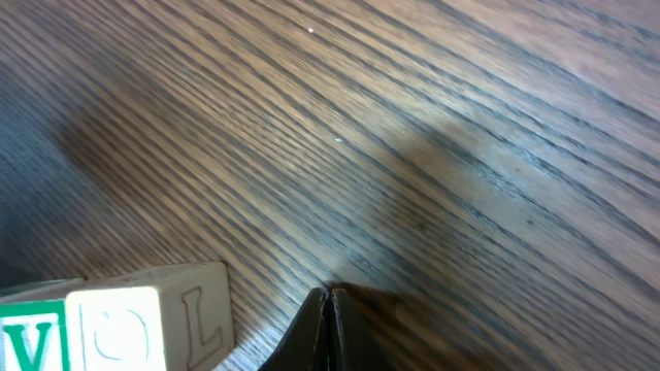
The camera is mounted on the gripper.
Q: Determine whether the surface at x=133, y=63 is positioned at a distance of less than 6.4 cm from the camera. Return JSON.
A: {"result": false}
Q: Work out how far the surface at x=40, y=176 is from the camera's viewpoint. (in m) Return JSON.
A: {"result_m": 0.133}
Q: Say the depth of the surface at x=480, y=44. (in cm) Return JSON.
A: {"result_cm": 9.1}
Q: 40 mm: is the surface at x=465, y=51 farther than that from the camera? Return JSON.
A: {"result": true}
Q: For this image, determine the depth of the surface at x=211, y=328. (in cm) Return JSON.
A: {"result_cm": 9.8}
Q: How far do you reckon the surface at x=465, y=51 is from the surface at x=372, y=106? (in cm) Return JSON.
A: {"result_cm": 2.9}
